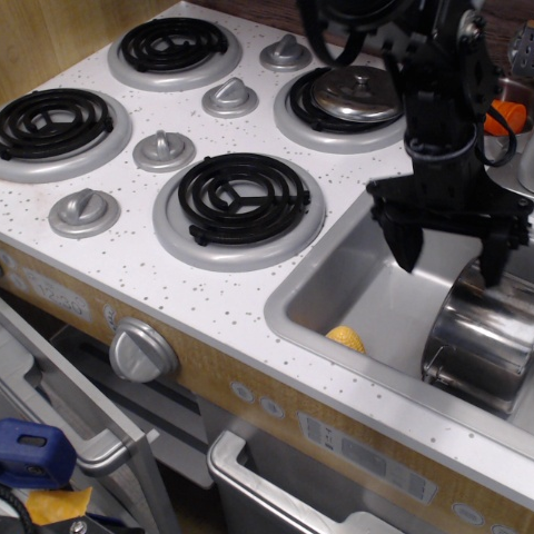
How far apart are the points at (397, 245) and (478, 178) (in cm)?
6.8
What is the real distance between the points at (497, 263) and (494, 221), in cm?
2.8
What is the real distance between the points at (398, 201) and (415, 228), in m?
0.033
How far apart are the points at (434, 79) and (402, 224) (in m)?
0.102
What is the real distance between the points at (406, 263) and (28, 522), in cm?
27.4
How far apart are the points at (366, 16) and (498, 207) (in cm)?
17.3
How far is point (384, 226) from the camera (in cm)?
43.2
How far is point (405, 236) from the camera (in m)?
0.437
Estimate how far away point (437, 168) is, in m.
0.379
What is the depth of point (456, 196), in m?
0.390
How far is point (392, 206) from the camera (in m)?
0.428
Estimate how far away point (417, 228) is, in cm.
45.8
